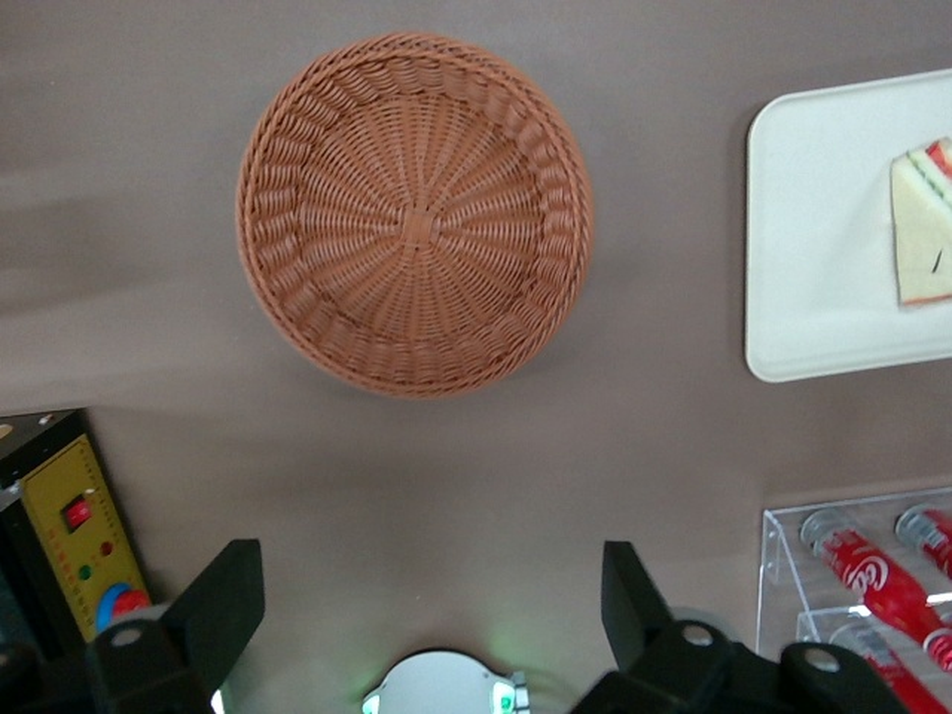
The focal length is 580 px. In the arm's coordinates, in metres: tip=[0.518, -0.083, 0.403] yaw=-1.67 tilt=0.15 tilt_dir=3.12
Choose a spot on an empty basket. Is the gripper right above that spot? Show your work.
Empty basket: pixel (414, 207)
Where the gripper would land: (458, 291)
Offset right in the image ≈ -0.038 m
Offset up in the image ≈ 0.076 m
Image right, in the arm's axes = (cos(yaw), sin(yaw)) = (cos(-1.67), sin(-1.67)) = (-0.099, -0.995)
Image up, in the arm's axes = (-sin(yaw), cos(yaw)) = (0.995, -0.099)
Move = offset right × image right + offset up × image up = -0.038 × (-0.099, -0.995) + 0.076 × (0.995, -0.099) = (0.079, 0.030) m
Goal = tip + move = (0.518, -0.083) + (0.079, 0.030) = (0.597, -0.053) m
Distance to move = √(0.079² + 0.030²) = 0.085 m
Lined up (within 0.02 m)? 0.085 ≥ 0.02, so no
